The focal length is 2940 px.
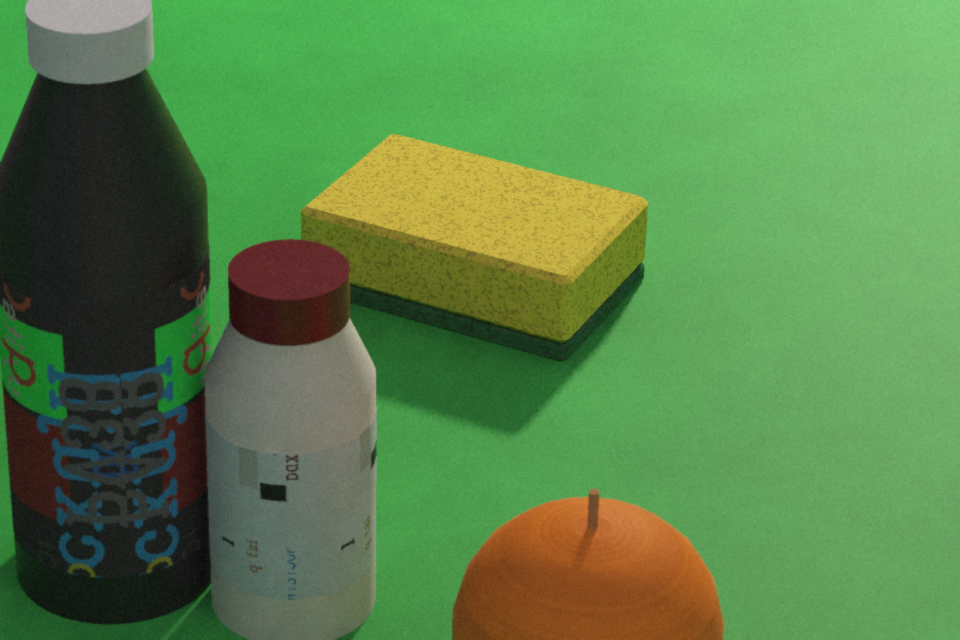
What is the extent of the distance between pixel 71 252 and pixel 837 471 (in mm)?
242

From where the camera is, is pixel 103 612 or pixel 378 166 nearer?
pixel 103 612

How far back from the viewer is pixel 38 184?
0.703 m

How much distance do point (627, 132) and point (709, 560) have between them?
0.823 feet

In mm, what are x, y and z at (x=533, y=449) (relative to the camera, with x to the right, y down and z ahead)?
(15, 37, 834)

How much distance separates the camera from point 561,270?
86.4 centimetres

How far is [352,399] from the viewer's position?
724mm

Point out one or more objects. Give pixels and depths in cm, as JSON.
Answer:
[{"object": "sponge", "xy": [482, 244], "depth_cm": 87.6}]

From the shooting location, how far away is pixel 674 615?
68.6 cm

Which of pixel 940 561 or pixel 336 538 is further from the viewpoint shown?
pixel 940 561

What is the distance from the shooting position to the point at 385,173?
91.4 centimetres

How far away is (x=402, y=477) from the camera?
821mm

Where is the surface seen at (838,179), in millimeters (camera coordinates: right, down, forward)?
(119, -47, 979)

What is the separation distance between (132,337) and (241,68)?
0.337 metres

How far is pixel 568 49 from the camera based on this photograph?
41.74 inches

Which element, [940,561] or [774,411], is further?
[774,411]

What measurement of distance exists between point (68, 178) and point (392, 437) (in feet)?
0.559

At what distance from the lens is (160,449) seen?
73.7 centimetres
